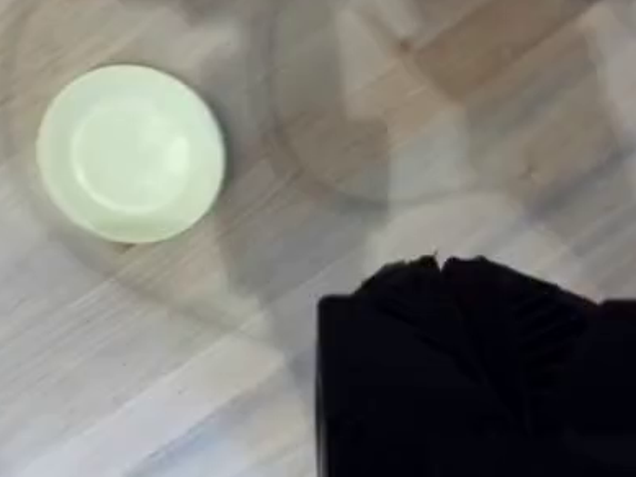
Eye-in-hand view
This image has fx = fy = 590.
[request] For this image, determine the depth of pixel <520, 139>. (in cm)
[reply] ~43.1 centimeters
[request] Which is at a greater distance from the camera, pixel <394, 319> or pixel <241, 440>?
[reply] pixel <241, 440>
[request] Using depth, how far is pixel <241, 440> from pixel <394, 319>? (in cm)
[reply] ~33.5 centimeters
[request] Compute the norm of the vector from pixel <456, 157> to pixel <226, 371>. (in cm)
[reply] ~22.9 centimeters
[request] need distance pixel <226, 226> to pixel <520, 139>
(in cm)
[reply] ~22.0 centimeters
[request] So how far away from us is pixel <226, 371> in this picture? (in cm)
[reply] ~44.0 centimeters
